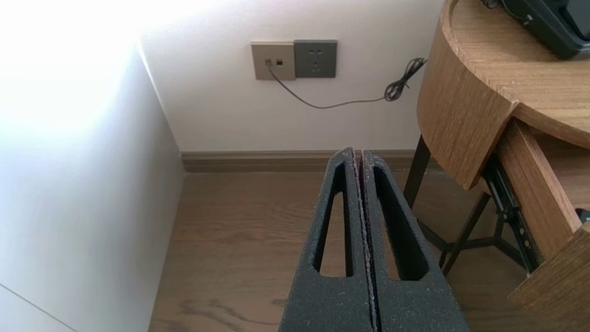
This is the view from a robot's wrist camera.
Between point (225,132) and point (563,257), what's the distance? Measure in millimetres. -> 785
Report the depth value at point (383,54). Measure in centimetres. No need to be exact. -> 78
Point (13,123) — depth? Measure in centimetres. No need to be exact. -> 46
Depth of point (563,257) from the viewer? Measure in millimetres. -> 302
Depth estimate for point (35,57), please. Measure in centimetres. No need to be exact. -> 49
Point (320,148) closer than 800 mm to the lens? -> no
